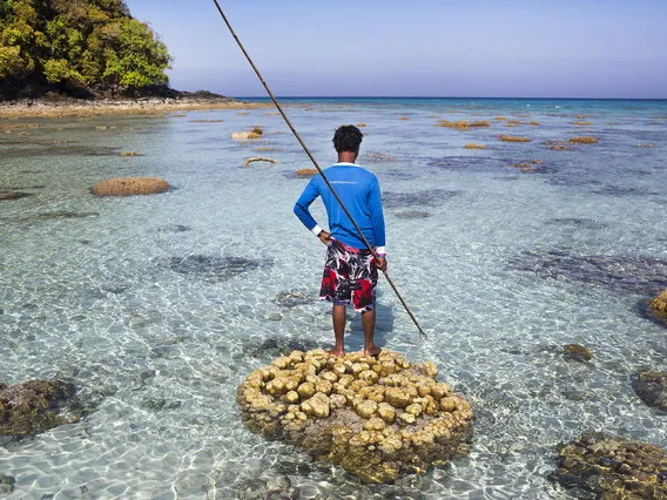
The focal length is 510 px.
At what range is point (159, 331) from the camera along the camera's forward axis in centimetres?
945

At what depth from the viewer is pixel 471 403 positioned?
715 centimetres

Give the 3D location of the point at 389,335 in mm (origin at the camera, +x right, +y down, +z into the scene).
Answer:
(1032, 1571, 9480)

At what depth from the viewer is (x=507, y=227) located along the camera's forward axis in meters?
16.8

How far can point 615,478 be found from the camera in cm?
557

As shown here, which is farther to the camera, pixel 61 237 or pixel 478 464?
pixel 61 237

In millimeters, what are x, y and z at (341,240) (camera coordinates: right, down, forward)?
(105, -135, 6952)

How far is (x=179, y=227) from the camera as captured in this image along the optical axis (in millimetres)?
16739

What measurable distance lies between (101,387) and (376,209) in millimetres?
4739

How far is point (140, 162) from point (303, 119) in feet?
163

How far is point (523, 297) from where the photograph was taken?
10976 mm

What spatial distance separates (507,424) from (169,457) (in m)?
4.23

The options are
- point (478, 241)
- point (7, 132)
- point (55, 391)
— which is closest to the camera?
point (55, 391)

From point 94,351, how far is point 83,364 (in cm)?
46

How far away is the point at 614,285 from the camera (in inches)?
456

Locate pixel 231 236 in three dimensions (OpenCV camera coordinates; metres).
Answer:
(-3.10, -0.41, 15.79)

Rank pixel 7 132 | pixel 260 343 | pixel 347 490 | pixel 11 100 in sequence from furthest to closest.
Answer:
pixel 11 100 → pixel 7 132 → pixel 260 343 → pixel 347 490

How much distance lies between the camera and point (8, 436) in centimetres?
641

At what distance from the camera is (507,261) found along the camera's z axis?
1339 cm

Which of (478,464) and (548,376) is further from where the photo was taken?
(548,376)

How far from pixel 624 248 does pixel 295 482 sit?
12.7 m

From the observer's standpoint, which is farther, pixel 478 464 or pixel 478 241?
pixel 478 241

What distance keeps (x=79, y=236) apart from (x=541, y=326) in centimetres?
1291
